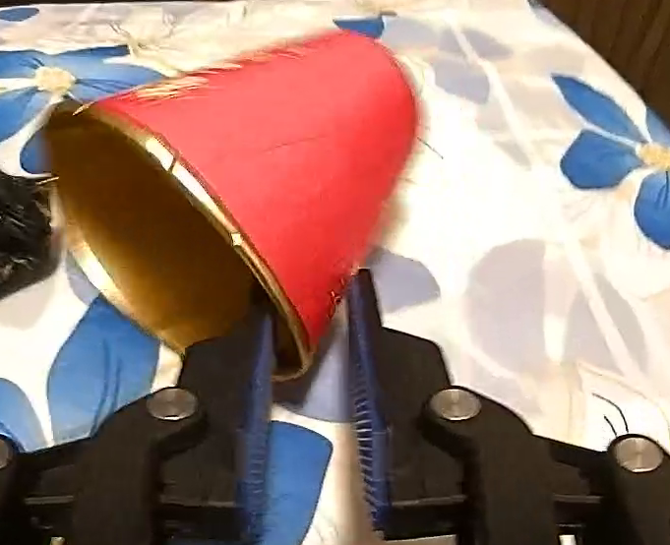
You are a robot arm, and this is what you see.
Please tell me the depth of pixel (117,374) as seen from the camera. Answer in cm. Just the number.
13.2
Where along the depth axis is pixel (611,316), counting from the camera (cm)? Just the number.
16.5
Estimate the camera's range to pixel (522,394). Answer in cm. Just the number.
14.3
From where this photo was taken, how far away is pixel (395,203) (cm)? Just the number.
18.8
Compare pixel (413,59) with pixel (187,498): which one is closer to the camera?
pixel (187,498)
What is the direct line distance between pixel (117,374) and pixel (413,59) (cm)? Just the number.
19.3
depth of pixel (33,57)
Answer in cm. Just the number.
22.3
Distance from pixel (395,203) to pixel (187,498) (cm)? Just the number.
13.3
